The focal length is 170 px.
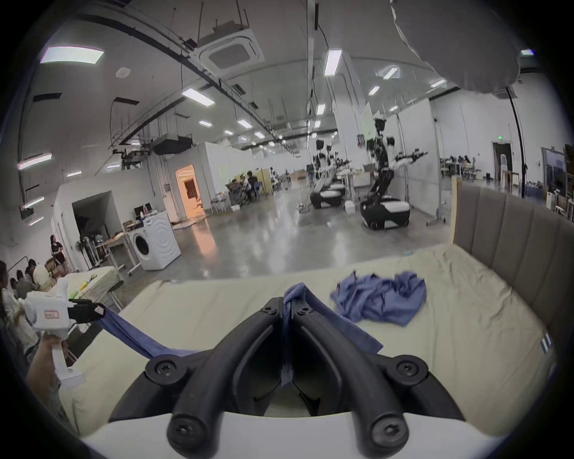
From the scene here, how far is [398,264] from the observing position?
67.8cm

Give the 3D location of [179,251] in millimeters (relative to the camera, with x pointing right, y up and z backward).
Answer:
(-1948, -390, -2694)

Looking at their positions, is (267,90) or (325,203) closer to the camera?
(325,203)

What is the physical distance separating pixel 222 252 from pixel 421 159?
137.29 inches

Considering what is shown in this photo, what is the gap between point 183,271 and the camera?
2.11 metres

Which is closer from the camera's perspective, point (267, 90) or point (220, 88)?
point (220, 88)

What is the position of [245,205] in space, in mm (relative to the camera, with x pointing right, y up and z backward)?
(-1646, 975, -6571)

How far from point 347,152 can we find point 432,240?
184.03 inches

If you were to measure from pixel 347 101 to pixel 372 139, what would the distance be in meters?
4.29

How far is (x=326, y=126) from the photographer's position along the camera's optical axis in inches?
269.31

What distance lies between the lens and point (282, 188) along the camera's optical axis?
24.590ft

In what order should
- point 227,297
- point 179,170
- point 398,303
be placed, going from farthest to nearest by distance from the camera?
point 179,170, point 227,297, point 398,303

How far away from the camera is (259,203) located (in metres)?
6.34

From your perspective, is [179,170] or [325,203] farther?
[179,170]

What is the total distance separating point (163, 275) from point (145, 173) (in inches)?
262.97

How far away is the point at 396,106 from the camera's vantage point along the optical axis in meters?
5.88

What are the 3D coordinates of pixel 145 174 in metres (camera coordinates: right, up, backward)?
(-6.401, 2.503, -5.671)

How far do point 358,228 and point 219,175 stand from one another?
6.60 metres

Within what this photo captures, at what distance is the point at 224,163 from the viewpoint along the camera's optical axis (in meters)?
7.33

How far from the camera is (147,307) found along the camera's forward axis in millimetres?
673

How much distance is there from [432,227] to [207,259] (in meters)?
3.34

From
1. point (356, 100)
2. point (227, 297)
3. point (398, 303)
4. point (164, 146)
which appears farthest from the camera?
point (164, 146)

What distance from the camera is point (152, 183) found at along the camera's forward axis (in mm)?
5989
